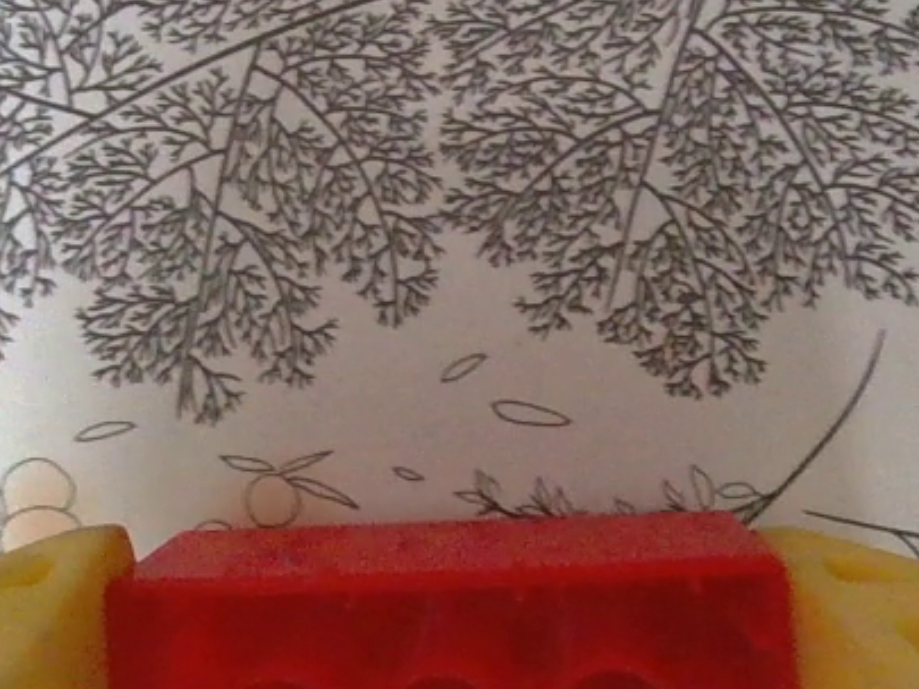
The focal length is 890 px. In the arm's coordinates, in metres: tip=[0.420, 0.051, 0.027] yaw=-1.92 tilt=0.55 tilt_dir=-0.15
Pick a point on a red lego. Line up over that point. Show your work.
Red lego: pixel (448, 635)
Spot straight below the gripper: (442, 576)
Offset right in the image: about 0.001 m
Offset up in the image: about -0.003 m
Image right, in the arm's axes = (cos(yaw), sin(yaw)) = (cos(-1.92), sin(-1.92)) = (-0.342, -0.940)
Image up, in the arm's axes = (-sin(yaw), cos(yaw)) = (0.940, -0.342)
Move = offset right * image right + offset up * image up = 0.001 * (-0.342, -0.940) + (-0.003) * (0.940, -0.342) = (-0.003, 0.000) m
New position = tip + move = (0.420, 0.051) + (-0.003, 0.000) = (0.417, 0.051) m
Length of the move = sqrt((-0.003)^2 + 0.000^2) = 0.003 m
Already lined up (within 0.02 m)? 0.003 < 0.02, so yes
